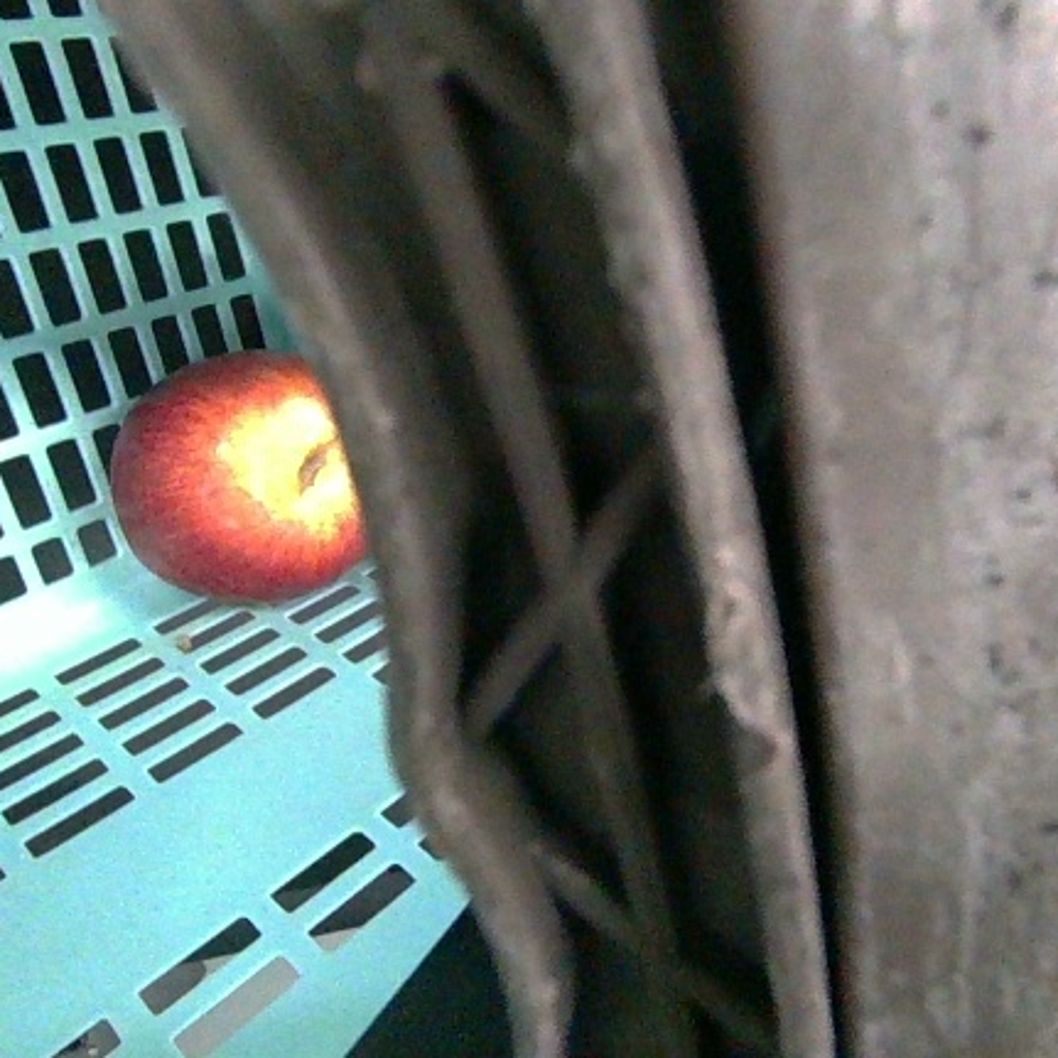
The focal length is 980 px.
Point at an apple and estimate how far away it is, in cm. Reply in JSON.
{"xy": [236, 506], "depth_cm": 27.3}
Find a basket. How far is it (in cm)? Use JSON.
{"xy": [138, 838], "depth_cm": 21.9}
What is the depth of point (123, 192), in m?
0.274
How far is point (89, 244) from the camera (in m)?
0.267
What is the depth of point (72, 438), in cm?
27.1
